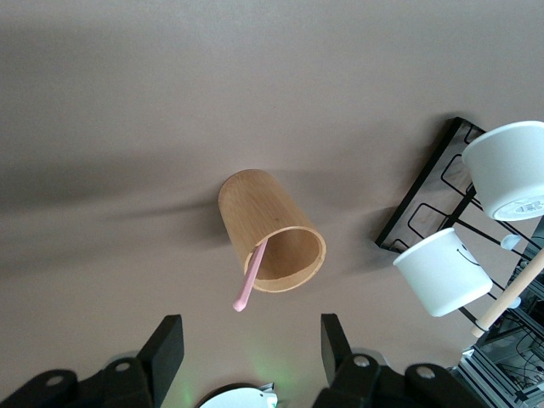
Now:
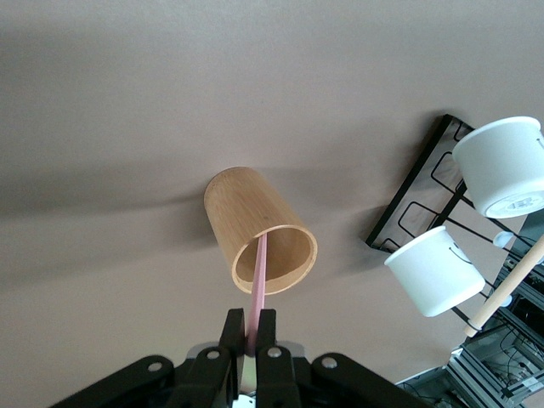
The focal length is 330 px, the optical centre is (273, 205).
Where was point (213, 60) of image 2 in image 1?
[228, 68]
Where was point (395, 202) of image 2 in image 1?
[405, 204]
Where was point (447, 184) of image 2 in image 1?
[457, 187]
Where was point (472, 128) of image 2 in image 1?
[483, 131]
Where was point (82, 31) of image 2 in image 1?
[107, 43]
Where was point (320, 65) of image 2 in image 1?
[331, 71]
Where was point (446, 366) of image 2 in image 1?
[457, 367]
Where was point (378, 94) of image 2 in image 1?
[388, 98]
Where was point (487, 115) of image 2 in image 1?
[499, 118]
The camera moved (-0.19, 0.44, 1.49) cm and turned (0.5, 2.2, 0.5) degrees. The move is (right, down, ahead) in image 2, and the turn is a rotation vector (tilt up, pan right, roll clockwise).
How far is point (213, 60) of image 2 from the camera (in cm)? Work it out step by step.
Match in image 1: (228, 68)
Lens distortion: small
Corrected for the turn = (228, 68) rotated by (-0.5, -2.2, -0.5) degrees = (214, 71)
Disparity in y = 71 - 60 = 11 px
Pixels from centre = 71 - 205 = -134 px
Depth = (focal length × move down - pixels from centre × move ahead) / disparity = (330 × 0.44 - (-134) × 1.49) / 11 = (145.2 - (-199.66)) / 11 = 344.86 / 11 = 31.4 cm
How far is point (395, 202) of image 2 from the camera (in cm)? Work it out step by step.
Match in image 1: (405, 204)
Lens distortion: small
Corrected for the turn = (405, 204) rotated by (-0.5, -2.2, -0.5) degrees = (391, 206)
Disparity in x = 391 - 395 = -4 px, too small to triangulate
Estimated depth ≈ 49.7 cm
